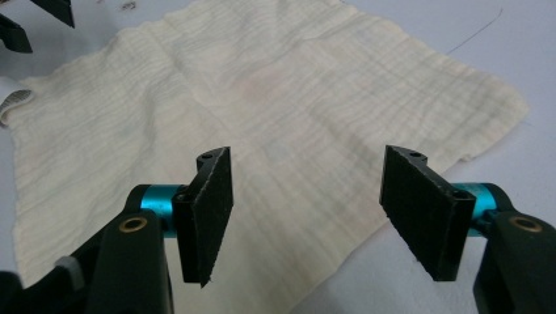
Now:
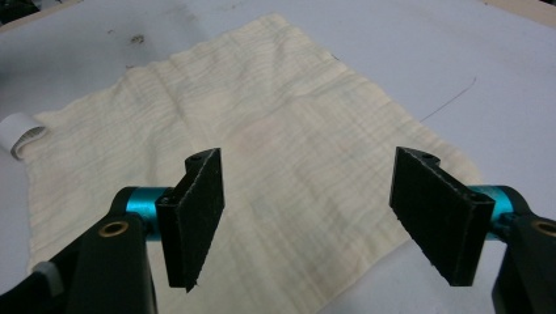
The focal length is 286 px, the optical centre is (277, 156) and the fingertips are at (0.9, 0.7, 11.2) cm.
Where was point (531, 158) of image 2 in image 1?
out of view
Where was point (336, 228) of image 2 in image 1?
[363, 163]
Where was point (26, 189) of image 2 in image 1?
[12, 153]
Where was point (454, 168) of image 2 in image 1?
[491, 93]
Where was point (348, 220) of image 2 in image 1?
[377, 153]
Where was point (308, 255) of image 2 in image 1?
[334, 196]
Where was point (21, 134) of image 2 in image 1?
[4, 98]
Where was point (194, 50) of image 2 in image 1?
[190, 8]
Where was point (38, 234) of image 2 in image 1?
[25, 196]
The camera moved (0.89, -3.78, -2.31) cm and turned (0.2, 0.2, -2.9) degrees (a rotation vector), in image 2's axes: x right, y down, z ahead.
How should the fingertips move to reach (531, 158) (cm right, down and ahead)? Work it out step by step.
Match in image 1: out of view, so can't triangulate
Estimated depth ≈ 19.1 cm
Right of the camera ≈ 17.1 cm
Down from the camera ≈ 0.2 cm
Offset = (right, down, depth) - fingertips = (17.1, 0.2, 19.1) - (0.9, 0.7, 11.2) = (16.2, -0.5, 7.9) cm
Is that point where the fingertips would close? no
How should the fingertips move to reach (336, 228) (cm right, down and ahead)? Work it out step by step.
Match in image 1: (363, 163)
Lens distortion: small
With the camera's turn undone = (363, 163) rotated by (-0.2, -0.2, 2.9) degrees = (361, 168)
Parallax in y = 168 - 228 = -60 px
Pixels from centre = 168 - 156 = 12 px
Depth = (focal length · move down - pixels from centre · move ahead) / parallax = (286 · (-3.78) - 12 · (-2.31)) / (-60) = (-1081.08 - (-27.72)) / (-60) = -1053.36 / (-60) = 17.6 cm
Right of the camera = (x - centre x) · depth / focal length = (336 - 277) · 17.6 / 286 = 3.6 cm
Down from the camera = (y - centre y) · depth / focal length = (228 - 156) · 17.6 / 286 = 4.4 cm
Offset = (right, down, depth) - fingertips = (3.6, 4.4, 17.6) - (0.9, 0.7, 11.2) = (2.7, 3.7, 6.4) cm
Is that point where the fingertips would close? no
